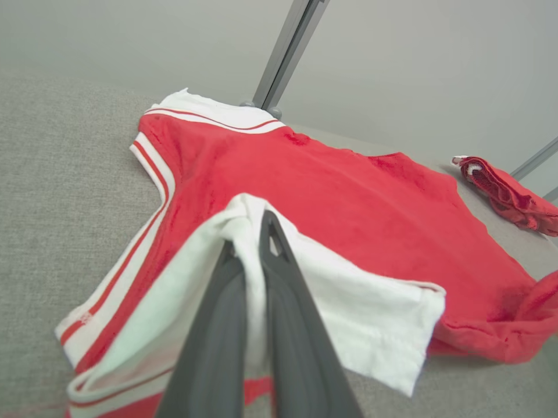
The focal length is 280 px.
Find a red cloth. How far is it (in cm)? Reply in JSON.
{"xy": [533, 213], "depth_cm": 41.9}
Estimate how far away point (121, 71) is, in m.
0.55
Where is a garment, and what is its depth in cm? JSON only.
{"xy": [375, 206], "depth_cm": 29.0}
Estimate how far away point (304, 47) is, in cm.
59.6
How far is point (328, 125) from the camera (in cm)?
76.6
